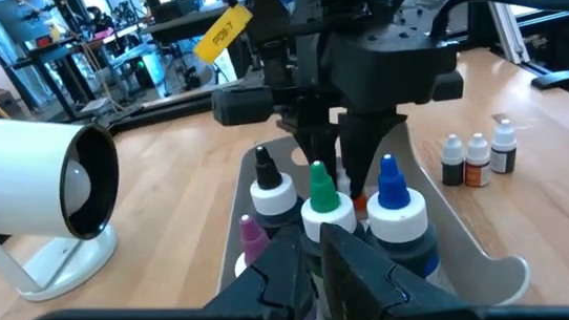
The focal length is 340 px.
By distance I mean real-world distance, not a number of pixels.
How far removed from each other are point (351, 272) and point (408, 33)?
0.163 meters

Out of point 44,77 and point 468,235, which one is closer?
point 468,235

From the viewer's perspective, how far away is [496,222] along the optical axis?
265mm

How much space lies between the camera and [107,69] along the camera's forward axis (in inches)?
147.52

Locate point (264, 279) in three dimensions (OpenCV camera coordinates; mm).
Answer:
(-4, 24, 68)

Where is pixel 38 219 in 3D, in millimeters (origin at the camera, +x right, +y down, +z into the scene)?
(-201, 49, 269)

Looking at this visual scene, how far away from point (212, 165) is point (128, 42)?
14.074ft

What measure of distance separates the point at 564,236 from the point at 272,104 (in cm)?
22.4

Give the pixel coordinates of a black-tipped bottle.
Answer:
[271,186]

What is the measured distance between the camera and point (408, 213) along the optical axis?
166 millimetres

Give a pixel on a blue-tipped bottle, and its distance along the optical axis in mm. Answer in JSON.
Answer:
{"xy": [395, 207], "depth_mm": 170}

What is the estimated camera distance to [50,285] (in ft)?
1.042

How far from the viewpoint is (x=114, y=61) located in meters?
3.748

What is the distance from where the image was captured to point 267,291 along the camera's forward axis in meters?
0.063

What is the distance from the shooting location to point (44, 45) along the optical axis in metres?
3.673

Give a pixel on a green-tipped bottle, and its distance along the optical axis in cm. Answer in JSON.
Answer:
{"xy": [323, 207], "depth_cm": 17.6}

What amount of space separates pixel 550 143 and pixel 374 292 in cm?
36.1

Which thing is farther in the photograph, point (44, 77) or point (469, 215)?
point (44, 77)

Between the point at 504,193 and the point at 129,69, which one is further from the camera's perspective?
the point at 129,69

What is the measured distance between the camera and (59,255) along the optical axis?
0.350m
